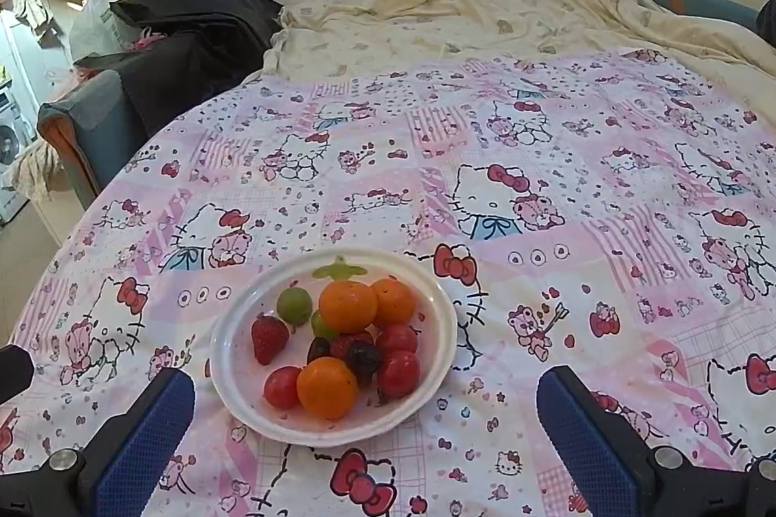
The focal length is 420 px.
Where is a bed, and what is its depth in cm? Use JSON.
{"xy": [620, 221], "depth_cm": 35.3}
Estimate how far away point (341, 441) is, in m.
0.249
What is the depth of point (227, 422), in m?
0.284
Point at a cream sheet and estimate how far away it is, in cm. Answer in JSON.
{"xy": [518, 3], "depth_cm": 112.5}
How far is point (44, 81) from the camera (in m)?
2.178
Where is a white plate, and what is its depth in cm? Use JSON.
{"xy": [232, 363], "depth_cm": 32.0}
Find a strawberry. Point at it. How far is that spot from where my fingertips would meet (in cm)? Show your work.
Where the fingertips would meet: at (368, 366), depth ≈ 12.9 cm
Strawberry: at (268, 337), depth ≈ 33.2 cm
Ahead = object depth − fingertip depth = 33.2 − 12.9 = 20.3 cm
Right of the fingertips ≈ -8.0 cm
Down from the fingertips ≈ 3.4 cm
Straight-line distance = √(ahead² + right² + down²) = √(20.3² + (-8.0)² + 3.4²) = 22.1 cm
